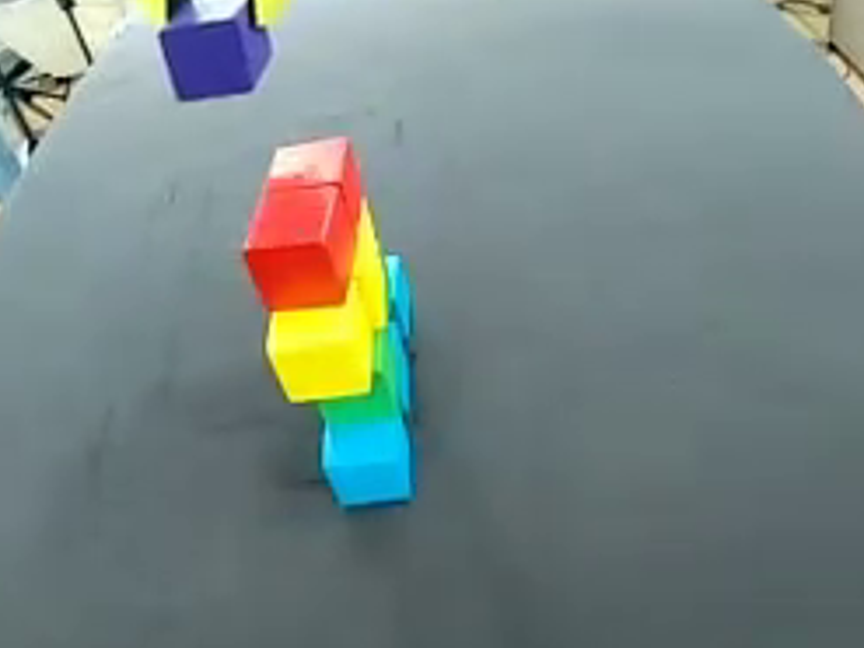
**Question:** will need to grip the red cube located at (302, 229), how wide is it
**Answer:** 1.4 inches

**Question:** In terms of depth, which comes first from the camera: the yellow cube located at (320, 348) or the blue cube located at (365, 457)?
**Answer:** The yellow cube

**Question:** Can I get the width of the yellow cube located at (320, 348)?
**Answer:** 1.4 inches

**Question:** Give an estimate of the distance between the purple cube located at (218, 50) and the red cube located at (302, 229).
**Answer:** 2.9 inches

